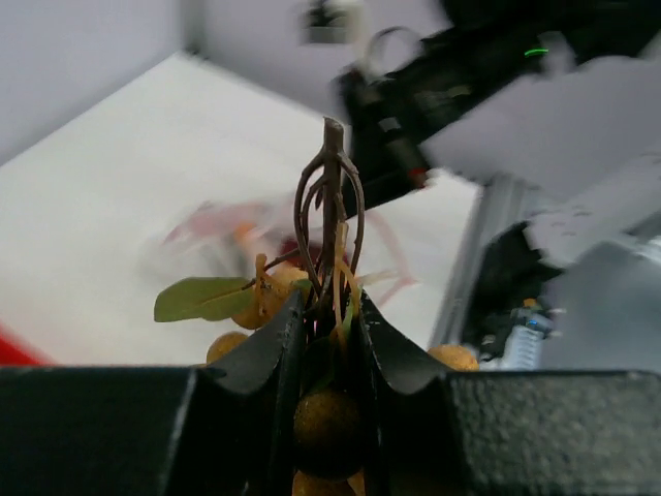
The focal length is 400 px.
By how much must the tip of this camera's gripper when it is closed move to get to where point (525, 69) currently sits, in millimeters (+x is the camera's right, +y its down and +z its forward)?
(140, -141, 136)

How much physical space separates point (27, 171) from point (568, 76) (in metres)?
0.87

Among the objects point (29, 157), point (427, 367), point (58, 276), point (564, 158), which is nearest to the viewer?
point (427, 367)

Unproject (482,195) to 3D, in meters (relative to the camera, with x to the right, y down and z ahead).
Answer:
(0.297, -0.095, 0.788)

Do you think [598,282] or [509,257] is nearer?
[509,257]

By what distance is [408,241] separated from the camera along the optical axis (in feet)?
2.23

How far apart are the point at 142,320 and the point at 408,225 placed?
1.432 feet

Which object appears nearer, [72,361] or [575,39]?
[575,39]

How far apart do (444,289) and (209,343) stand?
357mm

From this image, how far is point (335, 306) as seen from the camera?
0.12 metres

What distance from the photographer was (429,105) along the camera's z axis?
29.1 cm

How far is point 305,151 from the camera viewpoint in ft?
2.50

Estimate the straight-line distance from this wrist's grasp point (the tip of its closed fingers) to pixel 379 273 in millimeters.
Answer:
481

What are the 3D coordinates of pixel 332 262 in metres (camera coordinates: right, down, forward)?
(0.001, 0.006, 0.135)

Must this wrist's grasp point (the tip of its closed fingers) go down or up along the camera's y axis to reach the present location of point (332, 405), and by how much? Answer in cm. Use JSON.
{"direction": "down", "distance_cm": 2.2}

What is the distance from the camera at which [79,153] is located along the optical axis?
0.66 metres

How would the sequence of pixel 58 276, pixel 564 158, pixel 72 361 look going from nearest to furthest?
pixel 72 361 < pixel 58 276 < pixel 564 158

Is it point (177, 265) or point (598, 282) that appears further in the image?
point (598, 282)

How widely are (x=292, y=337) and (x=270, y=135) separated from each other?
0.71m

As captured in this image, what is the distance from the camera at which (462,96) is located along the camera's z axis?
0.955ft

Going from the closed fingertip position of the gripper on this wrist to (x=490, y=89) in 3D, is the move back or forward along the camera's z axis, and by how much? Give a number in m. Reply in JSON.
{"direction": "forward", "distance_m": 0.142}

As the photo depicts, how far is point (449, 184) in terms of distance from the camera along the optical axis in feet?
2.56

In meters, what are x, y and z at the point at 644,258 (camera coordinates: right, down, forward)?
(0.594, 0.028, 0.753)

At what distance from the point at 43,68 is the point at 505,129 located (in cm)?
77.8

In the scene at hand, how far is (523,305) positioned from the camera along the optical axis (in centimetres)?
60.3

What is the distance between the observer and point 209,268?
582 mm

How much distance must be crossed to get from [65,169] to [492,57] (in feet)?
2.10
